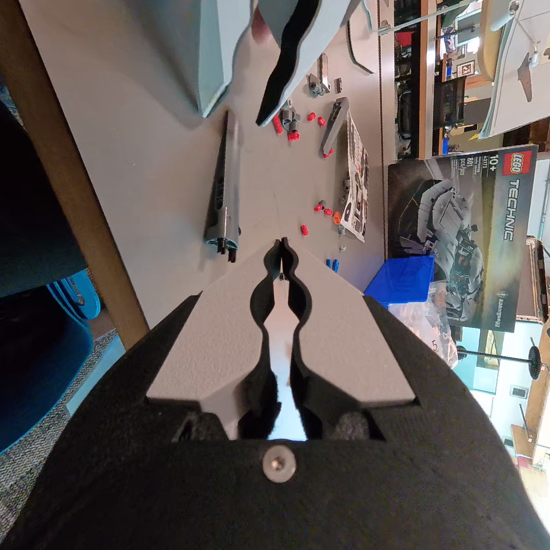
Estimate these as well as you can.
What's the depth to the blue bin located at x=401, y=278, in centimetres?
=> The camera is 51.9 centimetres from the blue bin located at x=401, y=278.
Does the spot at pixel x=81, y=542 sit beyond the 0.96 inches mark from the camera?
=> Yes.
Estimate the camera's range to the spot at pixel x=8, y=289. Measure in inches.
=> The depth is 11.4 inches.
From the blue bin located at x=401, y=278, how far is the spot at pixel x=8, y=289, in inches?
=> Best guess: 21.7 inches.
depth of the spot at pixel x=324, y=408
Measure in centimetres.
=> It's about 7.2 centimetres away.
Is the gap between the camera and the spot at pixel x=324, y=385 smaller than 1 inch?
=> No.
